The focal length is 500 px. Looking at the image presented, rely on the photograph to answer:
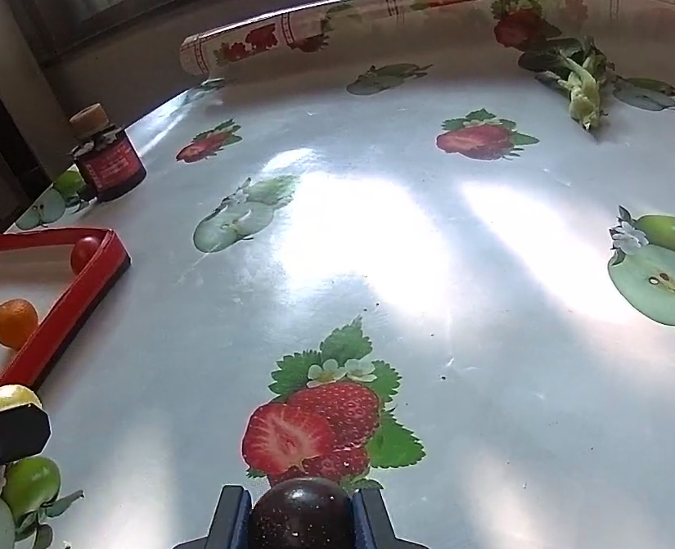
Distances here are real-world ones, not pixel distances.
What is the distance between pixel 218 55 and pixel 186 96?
8.4cm

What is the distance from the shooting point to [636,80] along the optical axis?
408 millimetres

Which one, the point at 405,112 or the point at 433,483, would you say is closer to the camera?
the point at 433,483

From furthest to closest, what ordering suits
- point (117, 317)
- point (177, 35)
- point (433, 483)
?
point (177, 35) > point (117, 317) > point (433, 483)

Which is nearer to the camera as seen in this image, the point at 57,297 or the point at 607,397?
the point at 607,397

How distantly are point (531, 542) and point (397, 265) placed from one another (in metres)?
0.158

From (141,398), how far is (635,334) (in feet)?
0.783

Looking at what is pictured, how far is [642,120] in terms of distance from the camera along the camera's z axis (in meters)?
0.343

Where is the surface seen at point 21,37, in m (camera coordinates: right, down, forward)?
(-1.213, -1.034, 1.584)

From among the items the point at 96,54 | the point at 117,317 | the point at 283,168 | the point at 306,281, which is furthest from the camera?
the point at 96,54

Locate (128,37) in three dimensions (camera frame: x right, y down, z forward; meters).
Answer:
(-0.748, -0.931, 1.637)

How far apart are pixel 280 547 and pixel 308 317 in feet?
0.513

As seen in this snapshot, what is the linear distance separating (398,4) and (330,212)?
1.017 ft

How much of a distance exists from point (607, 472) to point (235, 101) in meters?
0.557

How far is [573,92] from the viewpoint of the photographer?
34.8 centimetres

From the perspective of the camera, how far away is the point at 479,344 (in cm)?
21.2

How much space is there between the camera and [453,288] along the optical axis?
24.2 centimetres

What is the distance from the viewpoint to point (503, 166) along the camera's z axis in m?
0.320

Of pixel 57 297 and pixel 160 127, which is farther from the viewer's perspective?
pixel 160 127

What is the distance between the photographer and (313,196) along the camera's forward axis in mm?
344

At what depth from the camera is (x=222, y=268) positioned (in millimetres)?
306

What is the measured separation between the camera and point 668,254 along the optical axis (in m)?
0.227

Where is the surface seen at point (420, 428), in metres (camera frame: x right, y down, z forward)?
(0.033, 0.059, 0.187)
